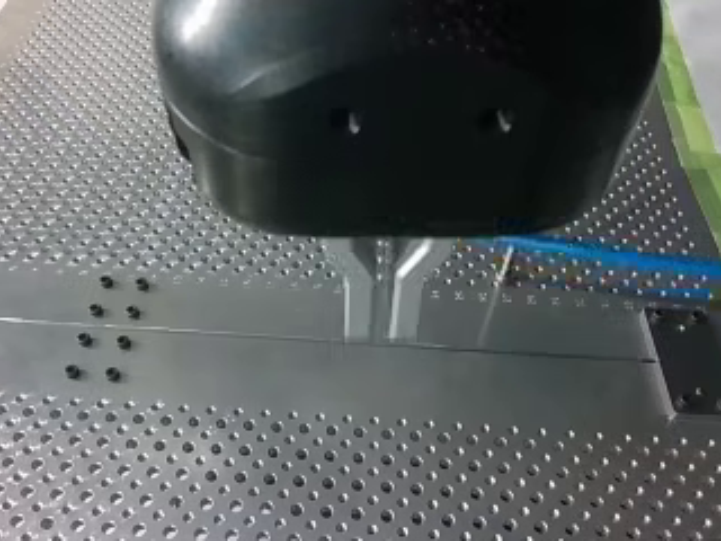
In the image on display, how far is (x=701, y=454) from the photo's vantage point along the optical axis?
1.619 feet

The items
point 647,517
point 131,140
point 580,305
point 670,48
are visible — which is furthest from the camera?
point 670,48

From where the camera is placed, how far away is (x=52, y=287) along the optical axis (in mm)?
563

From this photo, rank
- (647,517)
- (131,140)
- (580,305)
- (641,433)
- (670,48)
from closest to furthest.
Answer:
1. (647,517)
2. (641,433)
3. (580,305)
4. (131,140)
5. (670,48)

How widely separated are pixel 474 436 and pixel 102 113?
1.679ft

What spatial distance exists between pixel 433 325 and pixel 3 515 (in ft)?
1.107

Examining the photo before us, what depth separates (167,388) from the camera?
50.4 cm

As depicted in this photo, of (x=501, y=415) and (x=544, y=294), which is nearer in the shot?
(x=501, y=415)

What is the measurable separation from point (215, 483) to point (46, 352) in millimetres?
177

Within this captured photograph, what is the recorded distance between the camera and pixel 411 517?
44.9 centimetres

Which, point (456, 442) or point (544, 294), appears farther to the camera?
point (544, 294)

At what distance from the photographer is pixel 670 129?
2.456 ft

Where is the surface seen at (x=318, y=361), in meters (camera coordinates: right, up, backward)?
(-0.032, -0.071, -0.528)

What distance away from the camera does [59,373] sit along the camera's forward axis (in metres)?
0.508

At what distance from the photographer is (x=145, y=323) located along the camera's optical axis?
21.39 inches

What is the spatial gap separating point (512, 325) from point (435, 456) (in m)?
0.138

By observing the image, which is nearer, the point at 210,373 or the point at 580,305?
the point at 210,373

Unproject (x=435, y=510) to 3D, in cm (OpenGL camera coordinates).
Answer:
(5.0, -15.9, -45.3)

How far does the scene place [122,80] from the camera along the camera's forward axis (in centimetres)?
76.8

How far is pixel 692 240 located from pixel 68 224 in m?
0.565

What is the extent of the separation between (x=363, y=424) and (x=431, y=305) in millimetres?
128

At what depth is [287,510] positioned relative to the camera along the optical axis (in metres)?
0.447

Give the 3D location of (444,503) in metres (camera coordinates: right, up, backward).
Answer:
(0.056, -0.156, -0.457)
